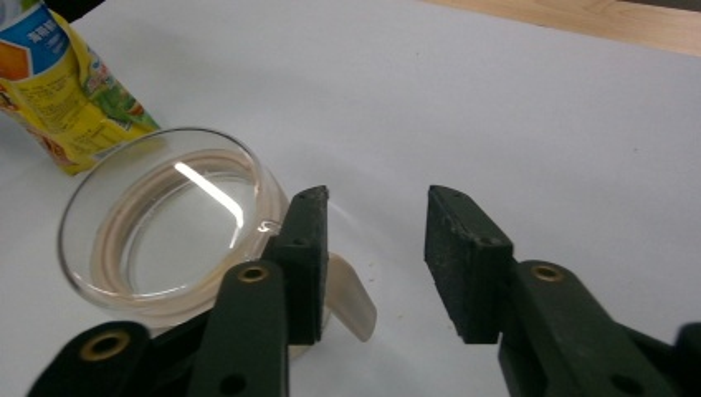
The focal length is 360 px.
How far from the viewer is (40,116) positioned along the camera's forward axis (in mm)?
247

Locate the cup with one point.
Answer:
[169,227]

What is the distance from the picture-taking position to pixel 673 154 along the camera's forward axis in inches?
8.77

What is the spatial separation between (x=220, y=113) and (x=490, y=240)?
306 mm

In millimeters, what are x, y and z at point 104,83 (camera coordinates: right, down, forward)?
(-185, -87, 270)

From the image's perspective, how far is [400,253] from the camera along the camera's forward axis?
0.22 m

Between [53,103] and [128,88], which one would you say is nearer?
[53,103]

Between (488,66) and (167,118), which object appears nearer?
(488,66)

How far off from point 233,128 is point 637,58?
1.070 ft

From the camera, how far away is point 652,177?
0.22m

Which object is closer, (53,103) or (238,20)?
(53,103)

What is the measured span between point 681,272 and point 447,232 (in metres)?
0.18

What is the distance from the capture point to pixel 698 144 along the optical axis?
0.733ft

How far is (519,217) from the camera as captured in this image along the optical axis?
0.22m

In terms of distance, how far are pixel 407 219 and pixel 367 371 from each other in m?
0.09

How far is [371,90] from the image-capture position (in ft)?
1.01

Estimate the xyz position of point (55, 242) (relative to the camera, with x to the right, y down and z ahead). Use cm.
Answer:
(-23.3, 3.5, 28.2)

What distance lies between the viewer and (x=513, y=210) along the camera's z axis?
0.22m
